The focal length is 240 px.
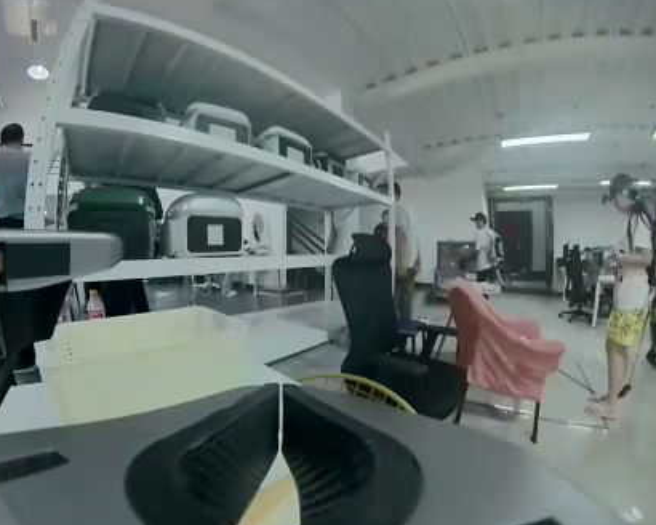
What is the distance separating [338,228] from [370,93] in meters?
1.614

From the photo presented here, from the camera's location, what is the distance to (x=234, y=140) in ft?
2.894

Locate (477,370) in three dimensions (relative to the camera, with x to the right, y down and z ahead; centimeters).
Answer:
(87.6, 60.6, 125.0)

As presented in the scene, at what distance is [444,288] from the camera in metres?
4.911

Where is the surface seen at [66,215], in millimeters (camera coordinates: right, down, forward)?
(-757, -148, 456)

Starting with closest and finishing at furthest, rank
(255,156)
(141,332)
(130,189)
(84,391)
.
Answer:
(84,391) → (141,332) → (130,189) → (255,156)

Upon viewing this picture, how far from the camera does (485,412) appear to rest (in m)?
1.390

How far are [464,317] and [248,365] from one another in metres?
1.247

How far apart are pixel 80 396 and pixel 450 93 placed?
3.514m

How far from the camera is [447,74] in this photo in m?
1.905

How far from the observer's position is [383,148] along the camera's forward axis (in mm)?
1718

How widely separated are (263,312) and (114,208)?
3.924 feet

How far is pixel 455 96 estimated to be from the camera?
2.437 metres

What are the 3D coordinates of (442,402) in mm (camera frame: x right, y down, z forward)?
(502, 584, 920)

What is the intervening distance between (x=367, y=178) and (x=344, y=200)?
0.244 m

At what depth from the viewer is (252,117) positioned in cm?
121.8

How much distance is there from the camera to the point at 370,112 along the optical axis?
2.875m

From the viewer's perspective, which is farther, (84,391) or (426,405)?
(426,405)

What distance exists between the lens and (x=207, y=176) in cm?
107.1

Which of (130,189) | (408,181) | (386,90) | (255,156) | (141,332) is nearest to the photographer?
(141,332)

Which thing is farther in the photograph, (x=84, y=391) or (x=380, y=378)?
(x=380, y=378)

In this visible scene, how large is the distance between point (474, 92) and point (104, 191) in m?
3.404

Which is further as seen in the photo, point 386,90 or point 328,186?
point 386,90
